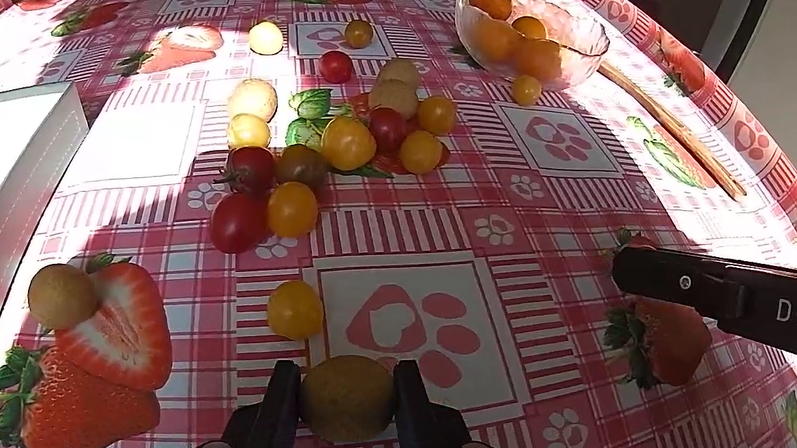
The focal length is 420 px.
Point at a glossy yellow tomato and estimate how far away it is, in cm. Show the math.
Position in the image: (295, 311)
Endpoints: (295, 279), (295, 339)
Size in pixels = 339 - 279 = 60 px
Physical size ≈ 2.0 cm
Distance from the camera = focal length · physical size / size in pixels = 420 · 2.0 / 60 = 14.0 cm
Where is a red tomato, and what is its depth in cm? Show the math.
Position in the image: (238, 221)
Endpoints: (238, 192), (238, 252)
Size in pixels = 252 - 192 = 60 px
Physical size ≈ 2.3 cm
Distance from the camera = focal length · physical size / size in pixels = 420 · 2.3 / 60 = 16.1 cm
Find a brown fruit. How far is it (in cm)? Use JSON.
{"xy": [63, 299], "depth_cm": 12.4}
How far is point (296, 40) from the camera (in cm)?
27.9
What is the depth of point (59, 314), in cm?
12.3
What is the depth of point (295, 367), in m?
0.110
